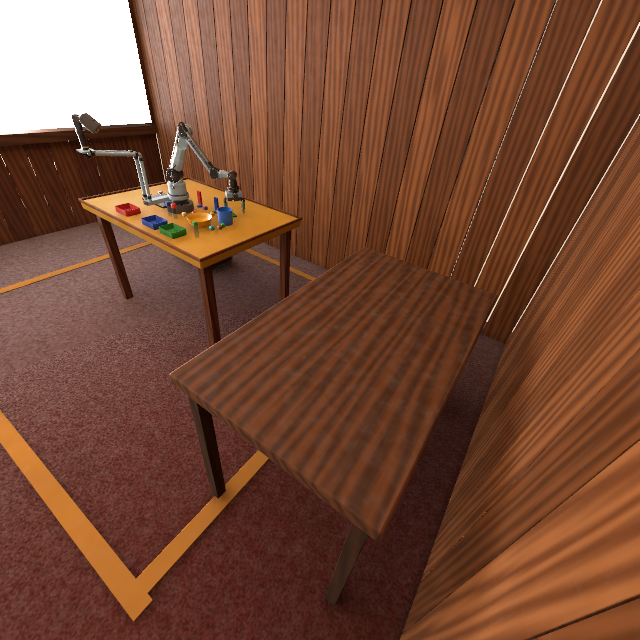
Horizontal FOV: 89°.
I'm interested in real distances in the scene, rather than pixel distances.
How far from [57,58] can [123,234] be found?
4.724ft

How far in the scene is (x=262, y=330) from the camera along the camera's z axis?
1.14 m

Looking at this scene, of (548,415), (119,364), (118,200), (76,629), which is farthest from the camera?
(118,200)

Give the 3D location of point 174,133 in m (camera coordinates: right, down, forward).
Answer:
(-1.531, -1.963, 3.435)

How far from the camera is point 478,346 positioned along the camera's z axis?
7.860 ft

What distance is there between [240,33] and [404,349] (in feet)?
9.28

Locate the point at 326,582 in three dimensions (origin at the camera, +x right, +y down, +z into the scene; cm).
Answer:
(2.4, 98.0, 121.8)

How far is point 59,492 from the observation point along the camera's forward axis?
136.7 cm

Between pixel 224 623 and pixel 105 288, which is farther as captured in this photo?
pixel 105 288

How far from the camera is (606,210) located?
1.24m

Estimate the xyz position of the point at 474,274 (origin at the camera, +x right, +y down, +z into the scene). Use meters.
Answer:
(1.107, -0.326, 2.338)

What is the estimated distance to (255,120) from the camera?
9.150 feet

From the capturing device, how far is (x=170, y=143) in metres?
3.54

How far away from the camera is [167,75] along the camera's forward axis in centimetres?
311.8

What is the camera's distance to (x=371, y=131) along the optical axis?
2286mm

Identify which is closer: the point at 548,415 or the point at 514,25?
the point at 548,415

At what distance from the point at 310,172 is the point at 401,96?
2.939 ft

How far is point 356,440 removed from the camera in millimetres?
831

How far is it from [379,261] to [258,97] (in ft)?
6.60

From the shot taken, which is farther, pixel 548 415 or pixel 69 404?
pixel 69 404

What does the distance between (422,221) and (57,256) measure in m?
3.09

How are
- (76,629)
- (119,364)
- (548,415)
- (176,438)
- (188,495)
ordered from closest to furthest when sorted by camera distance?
(548,415)
(76,629)
(188,495)
(176,438)
(119,364)

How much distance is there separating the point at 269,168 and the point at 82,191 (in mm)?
1943
